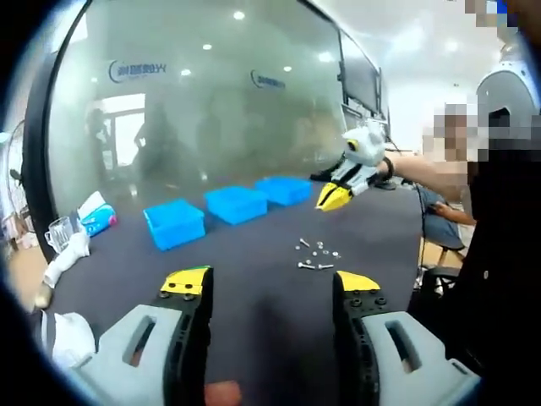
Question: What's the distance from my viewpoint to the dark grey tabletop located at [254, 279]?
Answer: Roughly 9.2 in from the viewpoint.

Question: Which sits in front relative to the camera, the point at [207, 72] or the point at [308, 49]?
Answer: I'd say the point at [207, 72].

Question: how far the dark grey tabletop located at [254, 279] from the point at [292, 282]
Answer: Straight line: 2.1 in.

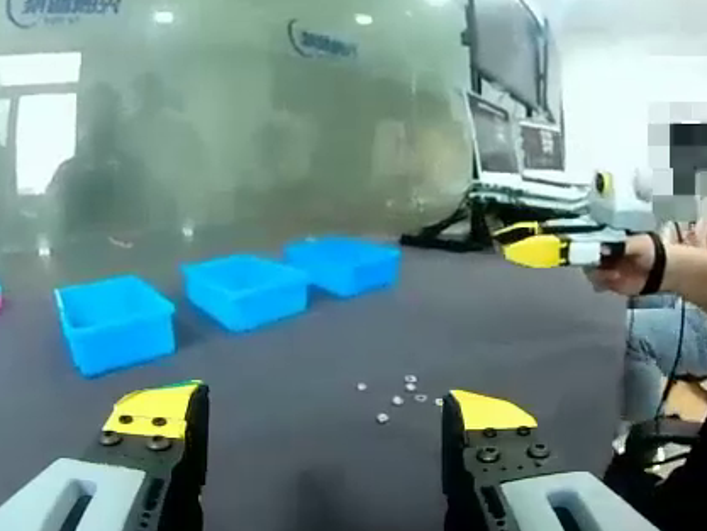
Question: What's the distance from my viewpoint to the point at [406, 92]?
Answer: Roughly 41.6 in from the viewpoint.

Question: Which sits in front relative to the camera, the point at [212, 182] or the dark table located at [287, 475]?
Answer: I'd say the dark table located at [287, 475].

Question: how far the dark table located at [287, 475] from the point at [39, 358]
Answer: Straight line: 12.3 in.

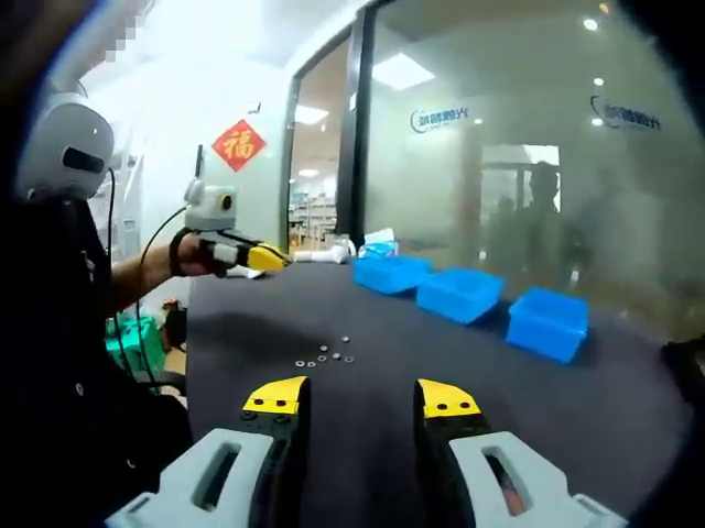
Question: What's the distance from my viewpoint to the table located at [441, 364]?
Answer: Roughly 9.4 in from the viewpoint.

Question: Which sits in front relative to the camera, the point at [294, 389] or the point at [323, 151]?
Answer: I'd say the point at [294, 389].

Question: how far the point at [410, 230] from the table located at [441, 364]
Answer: Straight line: 25.6 in.

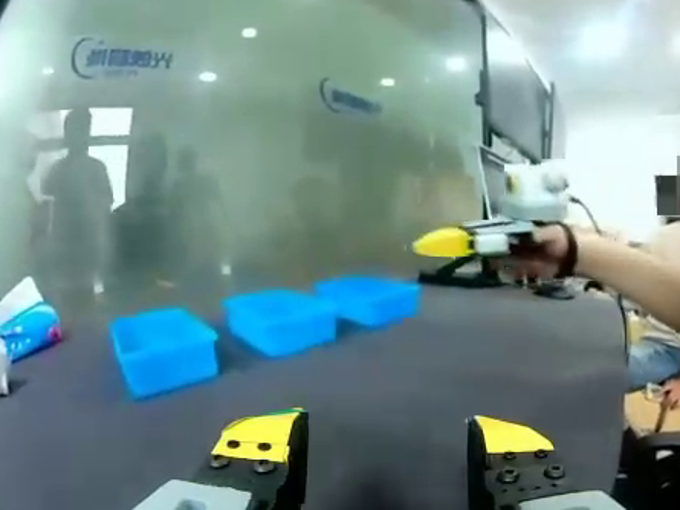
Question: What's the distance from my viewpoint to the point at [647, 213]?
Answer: Roughly 68.7 in from the viewpoint.

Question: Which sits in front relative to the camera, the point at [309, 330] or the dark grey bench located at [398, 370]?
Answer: I'd say the dark grey bench located at [398, 370].

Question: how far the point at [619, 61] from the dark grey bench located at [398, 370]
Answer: Straight line: 125.3 in.

